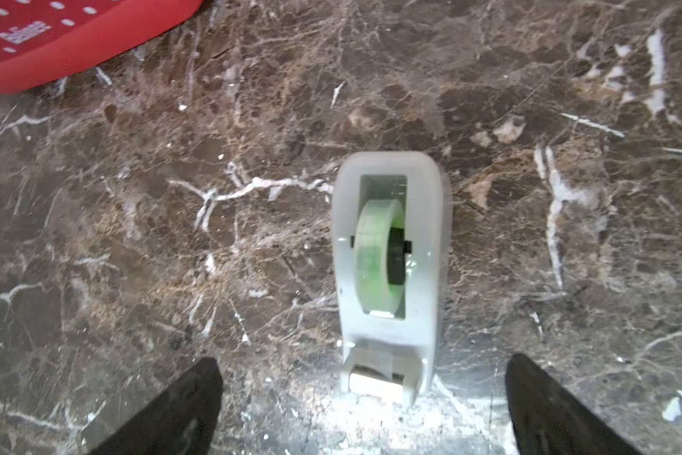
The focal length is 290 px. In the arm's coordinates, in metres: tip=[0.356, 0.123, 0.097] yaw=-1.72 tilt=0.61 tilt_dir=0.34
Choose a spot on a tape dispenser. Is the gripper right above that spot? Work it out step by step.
Tape dispenser: at (392, 262)
Going straight down, the gripper lands at: (399, 321)
Offset right in the image ≈ 0.001 m
Offset up in the image ≈ 0.028 m
Image right, in the arm's axes = (cos(yaw), sin(yaw)) = (cos(-1.72), sin(-1.72)) = (-0.149, -0.989)
Image up, in the arm's axes = (-sin(yaw), cos(yaw)) = (0.989, -0.149)
Move = offset right * image right + offset up * image up = 0.001 * (-0.149, -0.989) + 0.028 * (0.989, -0.149) = (0.028, -0.005) m
New position = tip + move = (0.356, 0.123) + (0.028, -0.005) = (0.384, 0.118) m
Length of the move = sqrt(0.028^2 + (-0.005)^2) = 0.028 m
Lined up (within 0.02 m)? 0.028 >= 0.02, so no
